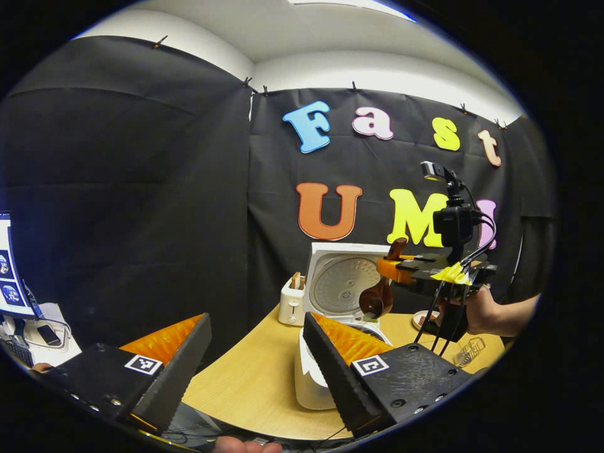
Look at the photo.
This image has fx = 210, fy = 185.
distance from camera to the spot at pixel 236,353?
441 millimetres.

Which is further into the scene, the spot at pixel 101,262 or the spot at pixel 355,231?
The spot at pixel 355,231.

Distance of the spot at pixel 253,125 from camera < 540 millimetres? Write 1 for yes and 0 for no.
0

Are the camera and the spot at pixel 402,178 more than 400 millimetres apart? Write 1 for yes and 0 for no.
1

